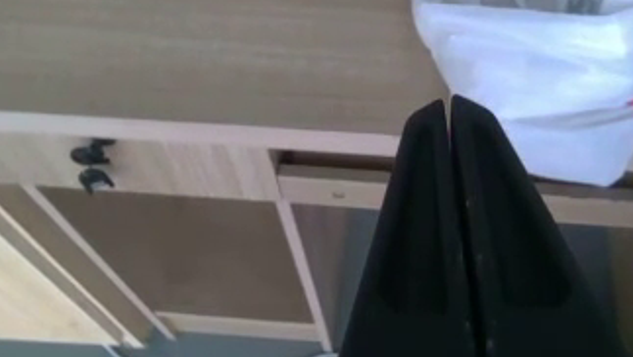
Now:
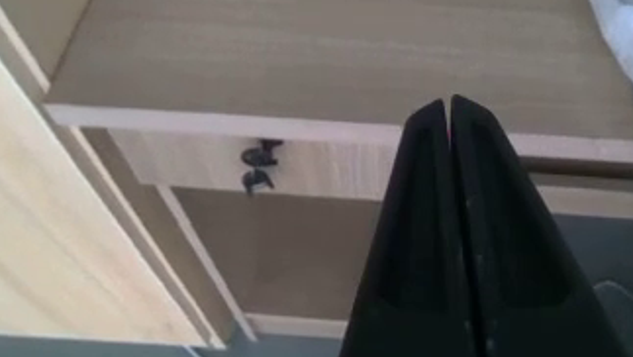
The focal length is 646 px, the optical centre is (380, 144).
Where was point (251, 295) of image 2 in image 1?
[164, 295]
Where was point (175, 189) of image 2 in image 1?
[41, 188]
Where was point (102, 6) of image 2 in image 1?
out of view
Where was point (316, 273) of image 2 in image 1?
[229, 272]
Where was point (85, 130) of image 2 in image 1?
out of view
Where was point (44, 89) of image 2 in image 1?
out of view
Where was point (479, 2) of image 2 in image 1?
[315, 1]
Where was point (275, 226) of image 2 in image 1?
[191, 225]
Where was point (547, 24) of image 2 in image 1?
[379, 22]
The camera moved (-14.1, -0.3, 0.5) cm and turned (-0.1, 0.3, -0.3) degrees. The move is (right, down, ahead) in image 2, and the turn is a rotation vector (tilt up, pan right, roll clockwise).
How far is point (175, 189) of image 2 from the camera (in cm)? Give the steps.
Same point in image 1: (41, 188)
Lens distortion: small
Without the rotation = (41, 188) rotated by (0.1, -0.3, 0.3) degrees = (36, 185)
Shift in x = 36 - 175 = -139 px
Pixels from centre = 36 - 380 = -344 px
Depth = (focal length * move right - pixels from centre * move ahead) / shift = (646 * (-14.1) - (-344) * 0.5) / (-139) = (-9108.6 - (-172)) / (-139) = -8936.6 / (-139) = 64.3 cm
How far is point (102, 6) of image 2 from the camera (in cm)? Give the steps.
Same point in image 1: out of view, so can't triangulate
Depth ~ 53.6 cm
